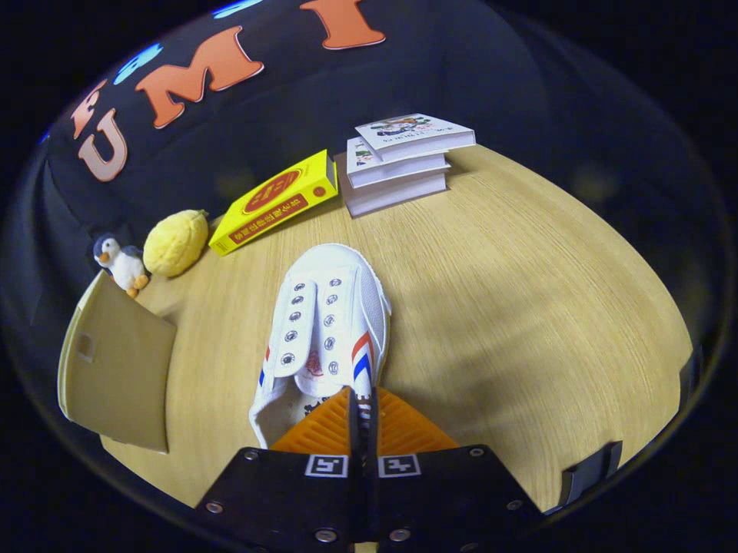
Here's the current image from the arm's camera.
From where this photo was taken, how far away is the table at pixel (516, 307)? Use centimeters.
19.8 centimeters
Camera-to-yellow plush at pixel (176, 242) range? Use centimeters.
39.4 centimeters
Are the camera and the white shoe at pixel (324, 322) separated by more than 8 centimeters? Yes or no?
yes
